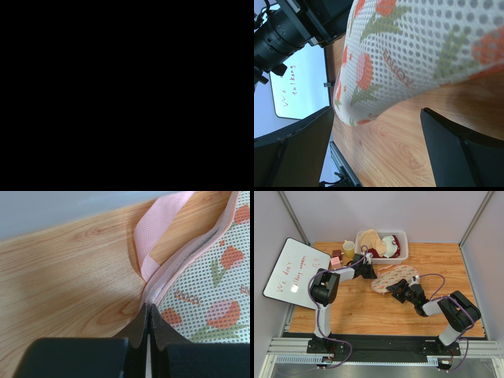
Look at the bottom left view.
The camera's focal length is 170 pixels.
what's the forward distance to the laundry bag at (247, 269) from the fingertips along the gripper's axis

36 millimetres

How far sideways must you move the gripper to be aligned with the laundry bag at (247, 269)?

Right 94 millimetres

